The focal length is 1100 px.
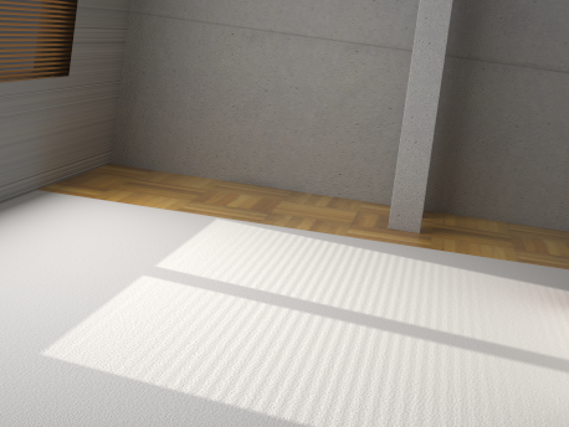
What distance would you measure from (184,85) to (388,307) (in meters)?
3.39

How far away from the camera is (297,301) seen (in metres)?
4.79

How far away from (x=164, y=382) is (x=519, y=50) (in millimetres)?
4586

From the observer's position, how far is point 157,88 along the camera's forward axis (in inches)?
307

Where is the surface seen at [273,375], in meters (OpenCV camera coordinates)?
(-0.03, 0.54, 3.79)

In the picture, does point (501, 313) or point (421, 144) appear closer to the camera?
point (501, 313)

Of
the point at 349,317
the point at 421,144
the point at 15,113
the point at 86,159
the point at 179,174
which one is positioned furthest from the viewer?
the point at 179,174

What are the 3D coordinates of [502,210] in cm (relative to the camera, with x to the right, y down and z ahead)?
(151, -2, 757)

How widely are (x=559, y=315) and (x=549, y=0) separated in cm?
298

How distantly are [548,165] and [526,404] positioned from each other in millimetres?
3937

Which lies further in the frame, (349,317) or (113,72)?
(113,72)

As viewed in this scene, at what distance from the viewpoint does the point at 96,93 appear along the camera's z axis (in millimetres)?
7349

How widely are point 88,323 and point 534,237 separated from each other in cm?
380

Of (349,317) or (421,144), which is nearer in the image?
(349,317)

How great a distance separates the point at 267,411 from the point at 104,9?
14.4 ft

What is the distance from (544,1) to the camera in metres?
7.31

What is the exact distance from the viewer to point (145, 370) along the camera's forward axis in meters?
3.69

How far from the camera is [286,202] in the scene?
7.23 metres

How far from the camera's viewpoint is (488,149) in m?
7.52

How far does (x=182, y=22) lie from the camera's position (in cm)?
771

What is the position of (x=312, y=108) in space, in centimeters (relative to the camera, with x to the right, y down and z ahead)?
(19, -73, 766)

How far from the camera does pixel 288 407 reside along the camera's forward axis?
3.50m

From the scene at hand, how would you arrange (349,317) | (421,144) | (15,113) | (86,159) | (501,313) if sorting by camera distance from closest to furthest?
(349,317) → (501,313) → (15,113) → (421,144) → (86,159)
